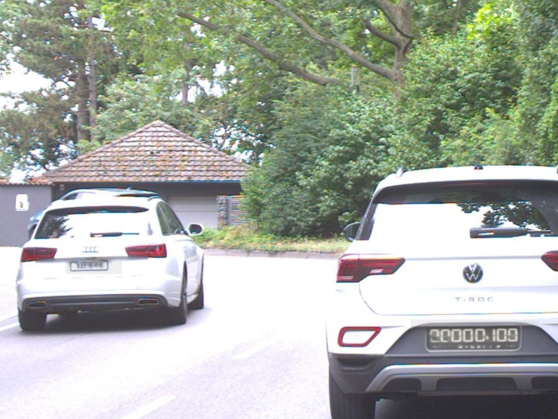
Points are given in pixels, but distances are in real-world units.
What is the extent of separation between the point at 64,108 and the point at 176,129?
33.9ft

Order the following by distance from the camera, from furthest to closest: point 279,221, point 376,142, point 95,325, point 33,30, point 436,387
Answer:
point 33,30 → point 279,221 → point 376,142 → point 95,325 → point 436,387

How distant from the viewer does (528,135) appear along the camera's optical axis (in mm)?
34877

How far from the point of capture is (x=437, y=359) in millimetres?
10263

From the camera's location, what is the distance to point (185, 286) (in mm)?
20597

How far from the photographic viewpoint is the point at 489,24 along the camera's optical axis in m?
39.9

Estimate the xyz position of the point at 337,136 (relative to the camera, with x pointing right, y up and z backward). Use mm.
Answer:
(1314, 1616, -43389)

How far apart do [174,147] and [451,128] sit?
69.7 feet

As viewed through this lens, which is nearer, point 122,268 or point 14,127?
point 122,268

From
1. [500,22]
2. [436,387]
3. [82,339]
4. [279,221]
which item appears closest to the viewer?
[436,387]

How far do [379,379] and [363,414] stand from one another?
0.49m

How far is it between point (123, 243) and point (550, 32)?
48.4ft

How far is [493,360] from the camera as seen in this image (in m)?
10.2

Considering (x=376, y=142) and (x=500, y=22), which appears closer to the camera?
(x=500, y=22)

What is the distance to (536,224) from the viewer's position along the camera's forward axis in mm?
10376

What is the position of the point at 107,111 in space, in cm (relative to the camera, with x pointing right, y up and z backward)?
(-653, 369, -7344)

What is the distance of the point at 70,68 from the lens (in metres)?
71.1

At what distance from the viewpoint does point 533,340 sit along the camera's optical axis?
10.00 m

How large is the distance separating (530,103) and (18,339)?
17.2 m

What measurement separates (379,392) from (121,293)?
10.1m

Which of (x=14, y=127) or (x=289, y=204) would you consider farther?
(x=14, y=127)

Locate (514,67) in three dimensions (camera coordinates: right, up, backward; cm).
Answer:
(467, 280, -3836)

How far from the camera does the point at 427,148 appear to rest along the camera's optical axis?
39.6 meters
